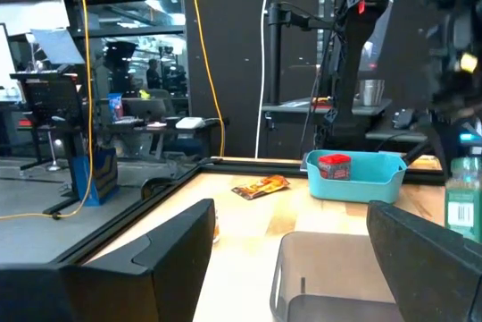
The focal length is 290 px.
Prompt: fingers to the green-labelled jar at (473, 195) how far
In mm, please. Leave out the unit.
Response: 293

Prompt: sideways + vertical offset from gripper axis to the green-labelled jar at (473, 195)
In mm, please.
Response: 217 right and 80 down

